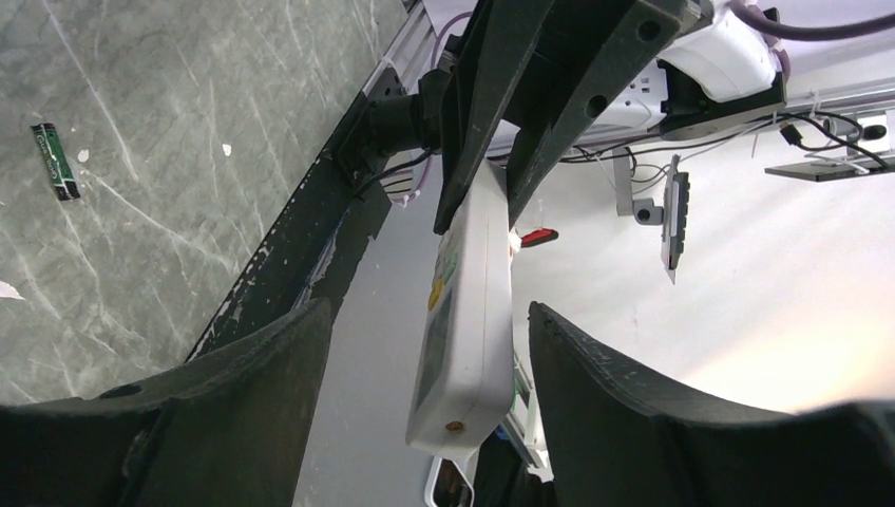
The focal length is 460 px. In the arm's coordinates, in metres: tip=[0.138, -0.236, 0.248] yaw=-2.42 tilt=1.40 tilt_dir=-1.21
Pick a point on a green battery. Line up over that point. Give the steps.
Green battery: pixel (44, 131)
Where the gripper would land: (427, 309)
Gap right in the image ≈ -0.031 m
Gap up in the image ≈ 0.109 m
Image right, in the arm's axes = (cos(yaw), sin(yaw)) = (cos(-2.42), sin(-2.42)) = (-0.751, -0.661)
Image up, in the arm's axes = (-sin(yaw), cos(yaw)) = (0.661, -0.751)
Move = gap right × image right + gap up × image up = -0.031 × (-0.751, -0.661) + 0.109 × (0.661, -0.751) = (0.095, -0.061) m
Target = tip + move = (0.138, -0.236) + (0.095, -0.061) = (0.233, -0.297) m
Distance to move = √(0.095² + (-0.061)²) = 0.113 m
Already lined up (within 0.02 m)? 0.113 ≥ 0.02, so no
